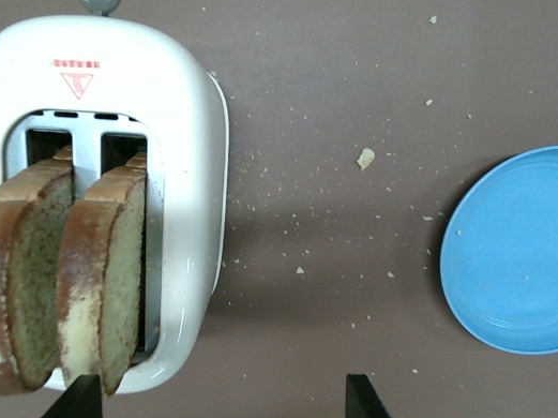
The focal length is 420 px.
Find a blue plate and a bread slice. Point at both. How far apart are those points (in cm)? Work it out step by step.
Blue plate: pixel (515, 254), depth ≈ 39.8 cm
Bread slice: pixel (13, 232), depth ≈ 17.5 cm
Gap across the image ≈ 35.7 cm
Depth gap = 39.8 − 17.5 = 22.3 cm
Distance = √(gap across the image² + depth gap²) = √(35.7² + 22.3²) = 42.1 cm
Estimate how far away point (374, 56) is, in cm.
36.6
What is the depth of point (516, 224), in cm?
39.2
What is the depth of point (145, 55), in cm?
21.4
